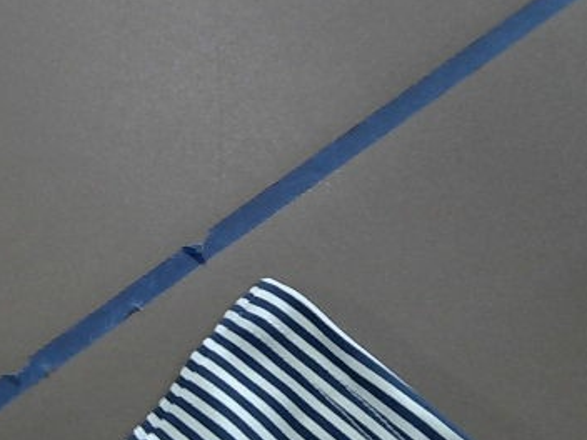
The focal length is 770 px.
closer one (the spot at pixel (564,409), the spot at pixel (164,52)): the spot at pixel (564,409)
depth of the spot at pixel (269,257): 27.1 centimetres
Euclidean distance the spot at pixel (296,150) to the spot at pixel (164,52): 7.3 centimetres
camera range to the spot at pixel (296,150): 29.1 centimetres
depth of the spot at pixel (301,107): 29.9 centimetres
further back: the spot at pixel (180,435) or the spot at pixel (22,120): the spot at pixel (22,120)
